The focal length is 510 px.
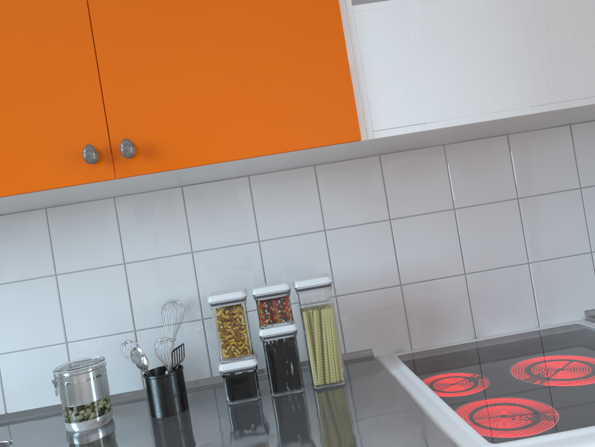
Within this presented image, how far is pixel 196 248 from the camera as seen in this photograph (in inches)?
56.0

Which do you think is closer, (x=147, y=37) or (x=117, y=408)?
(x=147, y=37)

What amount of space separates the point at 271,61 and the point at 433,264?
743mm

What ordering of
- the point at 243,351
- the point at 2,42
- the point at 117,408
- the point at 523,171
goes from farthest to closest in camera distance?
the point at 523,171 > the point at 117,408 > the point at 243,351 > the point at 2,42

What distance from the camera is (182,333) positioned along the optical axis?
1.42 metres

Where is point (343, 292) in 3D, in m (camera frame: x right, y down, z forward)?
(0.17, 0.21, 1.44)

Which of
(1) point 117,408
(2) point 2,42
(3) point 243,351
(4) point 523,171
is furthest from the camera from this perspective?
(4) point 523,171

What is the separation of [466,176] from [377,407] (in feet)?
2.39

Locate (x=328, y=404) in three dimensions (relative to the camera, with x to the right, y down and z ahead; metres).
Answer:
(0.10, 0.40, 1.11)

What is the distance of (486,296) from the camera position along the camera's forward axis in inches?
57.4

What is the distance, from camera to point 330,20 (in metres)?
1.09

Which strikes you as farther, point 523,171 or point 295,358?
point 523,171

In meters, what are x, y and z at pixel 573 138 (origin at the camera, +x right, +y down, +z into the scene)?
(0.84, -0.23, 1.48)

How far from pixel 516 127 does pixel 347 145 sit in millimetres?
518

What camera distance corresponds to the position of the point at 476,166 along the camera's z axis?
57.6 inches

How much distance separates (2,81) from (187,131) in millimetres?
391

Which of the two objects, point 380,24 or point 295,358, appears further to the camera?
point 295,358

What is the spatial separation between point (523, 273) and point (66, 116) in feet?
4.11

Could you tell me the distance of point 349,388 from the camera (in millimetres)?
1195

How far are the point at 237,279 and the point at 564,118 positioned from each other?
947 millimetres

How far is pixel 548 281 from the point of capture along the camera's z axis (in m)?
1.47

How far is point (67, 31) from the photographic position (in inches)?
41.8

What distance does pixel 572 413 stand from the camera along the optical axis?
2.92 feet
